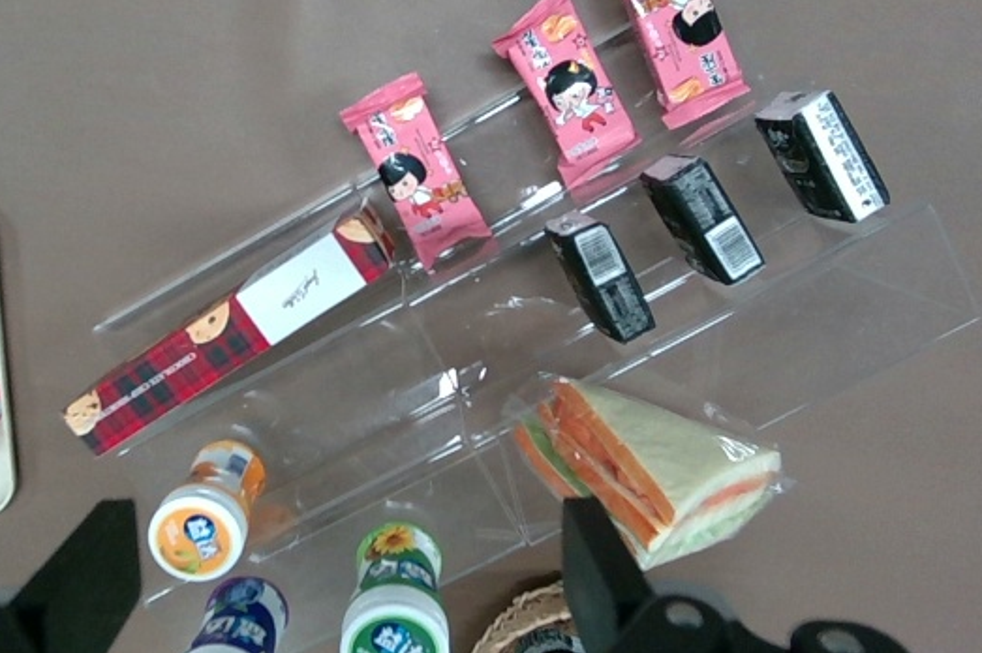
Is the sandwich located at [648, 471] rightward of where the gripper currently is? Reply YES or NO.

YES

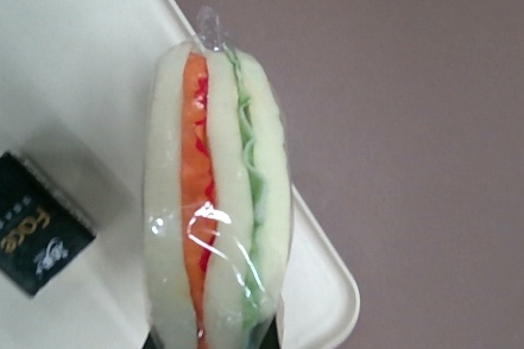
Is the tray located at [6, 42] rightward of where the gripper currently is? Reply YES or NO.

NO

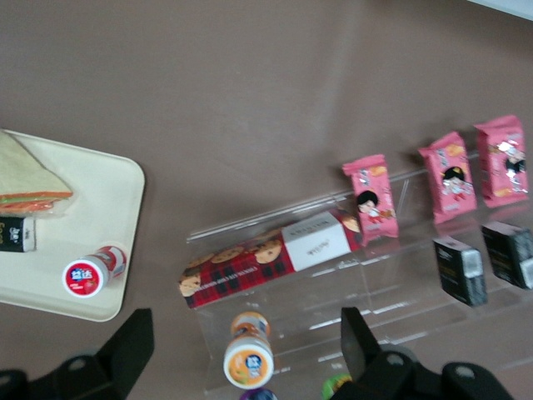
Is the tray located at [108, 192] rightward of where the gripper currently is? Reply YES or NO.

NO

